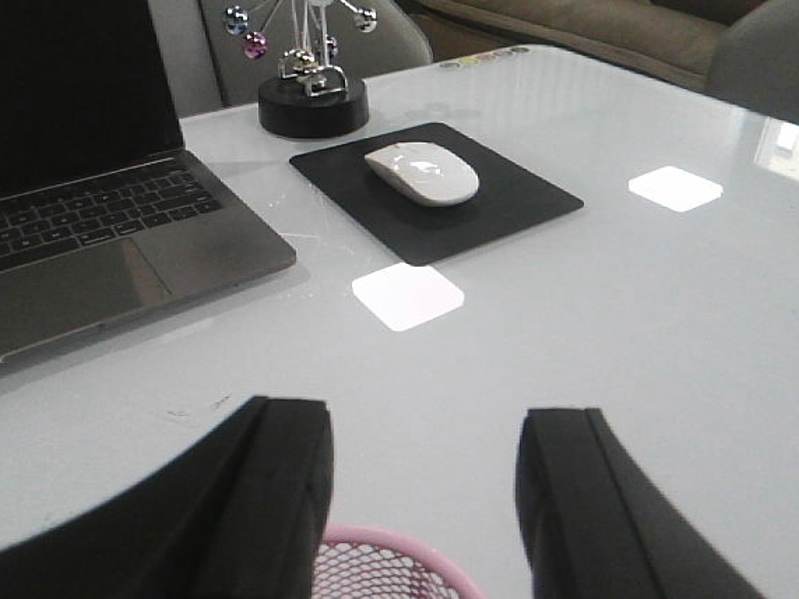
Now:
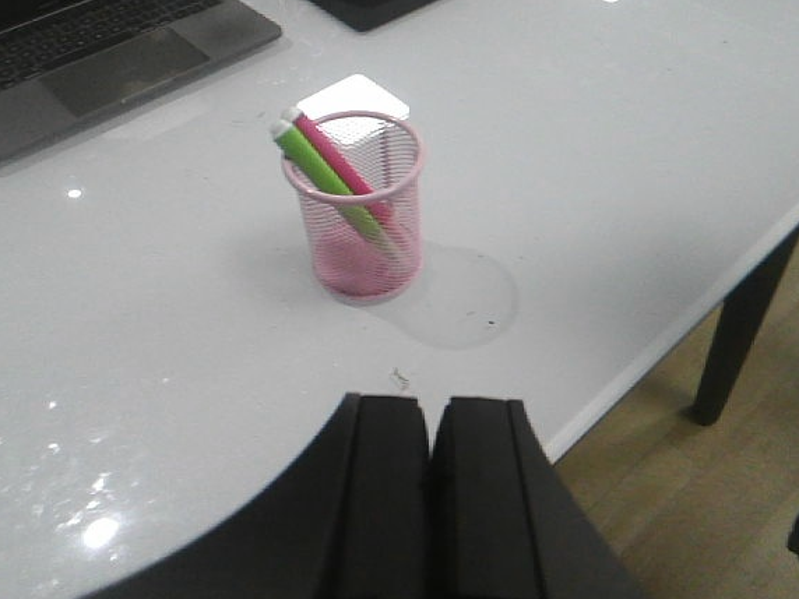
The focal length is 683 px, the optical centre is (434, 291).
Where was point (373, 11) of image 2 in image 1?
[435, 237]
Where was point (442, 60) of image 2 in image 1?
[536, 327]
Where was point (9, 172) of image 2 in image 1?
out of view
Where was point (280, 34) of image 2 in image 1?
[292, 261]
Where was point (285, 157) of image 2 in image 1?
out of view
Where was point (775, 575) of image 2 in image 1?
out of view
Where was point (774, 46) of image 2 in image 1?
out of view
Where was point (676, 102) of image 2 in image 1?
out of view
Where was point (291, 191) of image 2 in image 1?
hidden
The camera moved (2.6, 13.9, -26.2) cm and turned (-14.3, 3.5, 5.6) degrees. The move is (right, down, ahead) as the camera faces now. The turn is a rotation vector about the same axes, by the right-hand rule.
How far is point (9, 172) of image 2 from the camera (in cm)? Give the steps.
Match in image 1: out of view, so can't triangulate
Depth by eye ≈ 57.3 cm
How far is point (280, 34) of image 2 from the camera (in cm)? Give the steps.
Match in image 1: (292, 261)
Lens distortion: small
Without the rotation = (292, 261) rotated by (14.3, -3.5, -5.6) degrees = (230, 100)
Parallax in y = 100 - 34 = 66 px
Pixels from centre = 100 - 291 = -191 px
Depth = (focal length * move down - pixels from centre * move ahead) / parallax = (683 * 13.9 - (-191) * (-26.2)) / 66 = (9493.7 - 5004.2) / 66 = 4489.5 / 66 = 68.0 cm
